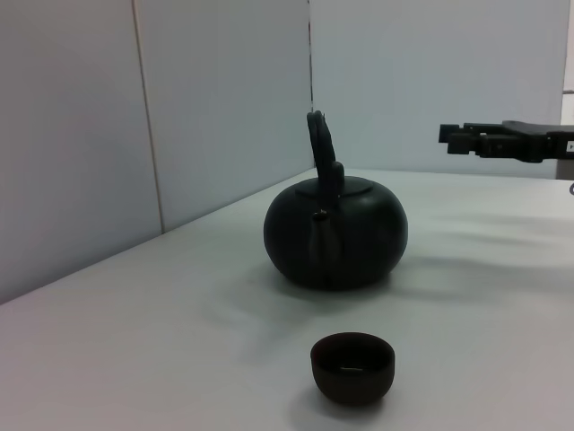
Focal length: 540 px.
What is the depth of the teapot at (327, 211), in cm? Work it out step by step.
Actual size ≈ 11.4 cm
Edges: (272, 261), (364, 178)
Apparent size = √((364 - 272)² + (261 - 178)²) = 124 px
Depth = focal length × actual size / apparent size = 540 × 11.4 / 124 = 49.6 cm
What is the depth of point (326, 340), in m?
0.355
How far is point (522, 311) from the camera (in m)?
0.436
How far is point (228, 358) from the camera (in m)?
0.395
